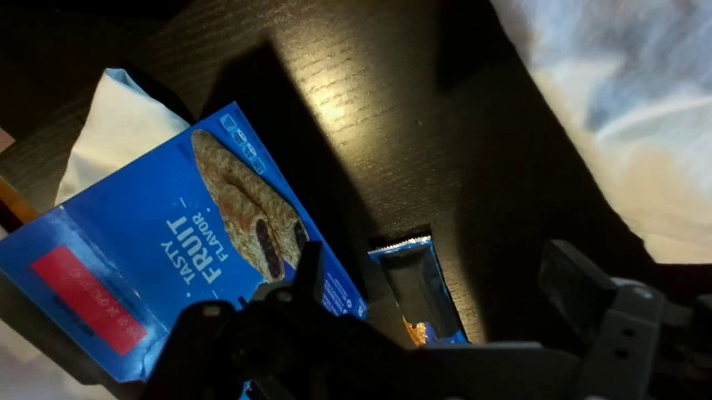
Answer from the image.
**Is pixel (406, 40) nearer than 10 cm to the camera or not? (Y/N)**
N

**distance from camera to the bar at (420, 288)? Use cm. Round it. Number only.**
34

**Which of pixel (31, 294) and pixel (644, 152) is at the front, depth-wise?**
pixel (31, 294)

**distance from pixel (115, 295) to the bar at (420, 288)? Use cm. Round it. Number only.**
23

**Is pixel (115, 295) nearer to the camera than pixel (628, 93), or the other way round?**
pixel (115, 295)

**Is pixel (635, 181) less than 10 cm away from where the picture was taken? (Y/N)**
N

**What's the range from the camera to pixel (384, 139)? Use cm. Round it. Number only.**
28

